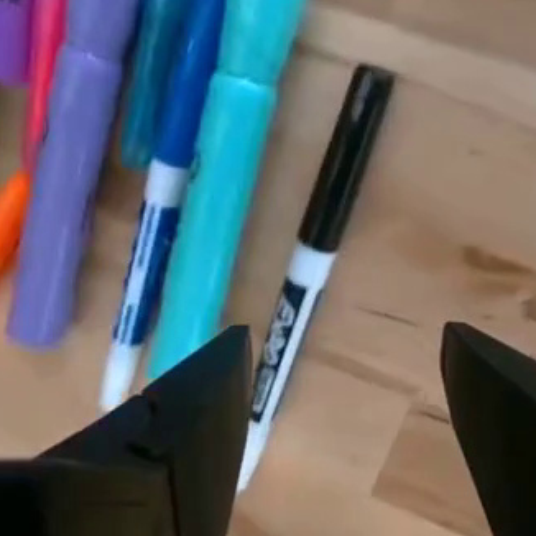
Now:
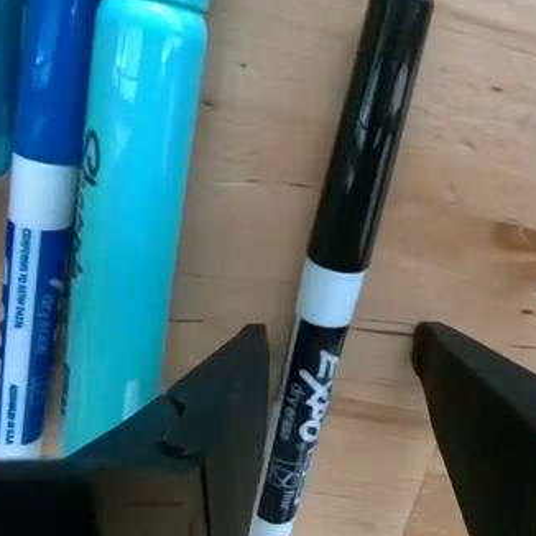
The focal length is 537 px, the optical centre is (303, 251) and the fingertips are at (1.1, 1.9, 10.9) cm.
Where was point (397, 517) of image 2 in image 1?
[374, 456]
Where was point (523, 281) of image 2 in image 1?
[485, 294]
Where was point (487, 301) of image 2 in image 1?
[457, 304]
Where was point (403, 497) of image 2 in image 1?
[379, 441]
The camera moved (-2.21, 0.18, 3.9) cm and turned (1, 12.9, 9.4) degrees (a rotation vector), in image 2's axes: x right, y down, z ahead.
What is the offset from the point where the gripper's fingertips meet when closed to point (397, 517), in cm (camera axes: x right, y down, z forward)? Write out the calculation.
In image 1: (374, 456)
Lens distortion: small
Without the rotation = (374, 456) rotated by (-1, -12.9, -9.4) degrees = (286, 460)
Disparity in x = 286 - 397 = -111 px
Pixels from centre = 286 - 303 = -17 px
Depth = (focal length * move right - pixels from centre * move ahead) / disparity = (537 * (-2.21) - (-17) * 3.9) / (-111) = (-1186.77 - (-66.3)) / (-111) = -1120.47 / (-111) = 10.1 cm
Right of the camera = (x - centre x) * depth / focal length = (397 - 303) * 10.1 / 537 = 1.8 cm
Down from the camera = (y - centre y) * depth / focal length = (517 - 251) * 10.1 / 537 = 5.0 cm
Offset = (right, down, depth) - fingertips = (1.8, 5.0, 10.1) - (1.1, 1.9, 10.9) = (0.7, 3.1, -0.8) cm
If I closed now, would that point be between the fingertips? no
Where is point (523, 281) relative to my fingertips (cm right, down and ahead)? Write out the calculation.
In image 1: (485, 294)
Lens distortion: small
Without the rotation = (485, 294) rotated by (-1, -12.9, -9.4) degrees = (363, 282)
Disparity in x = 363 - 523 = -160 px
Pixels from centre = 363 - 303 = 60 px
Depth = (focal length * move right - pixels from centre * move ahead) / disparity = (537 * (-2.21) - 60 * 3.9) / (-160) = (-1186.77 - 234) / (-160) = -1420.77 / (-160) = 8.9 cm
Right of the camera = (x - centre x) * depth / focal length = (523 - 303) * 8.9 / 537 = 3.6 cm
Down from the camera = (y - centre y) * depth / focal length = (281 - 251) * 8.9 / 537 = 0.5 cm
Offset = (right, down, depth) - fingertips = (3.6, 0.5, 8.9) - (1.1, 1.9, 10.9) = (2.5, -1.4, -2.0) cm
If I closed now, would that point be between the fingertips? no
